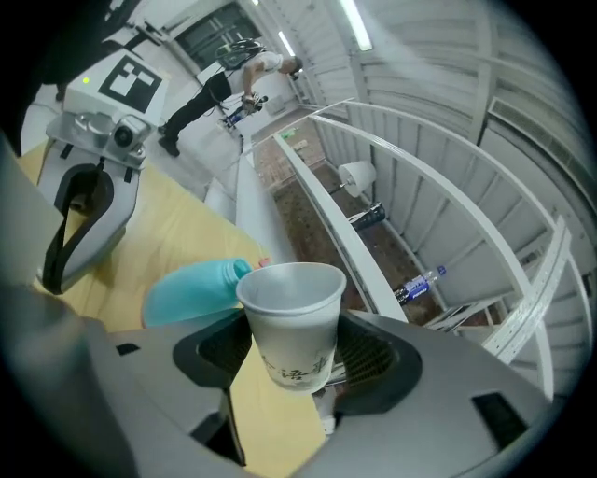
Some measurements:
Q: Which of pixel [213, 147] or pixel [348, 244] is the shorter distance from the camera?
A: Pixel [348, 244]
Q: How far apart, point to point, are pixel [348, 244] and pixel [281, 170]?
A: 202.7 centimetres
Q: Find the distance between pixel [253, 367] and the camera.
A: 19.1 centimetres
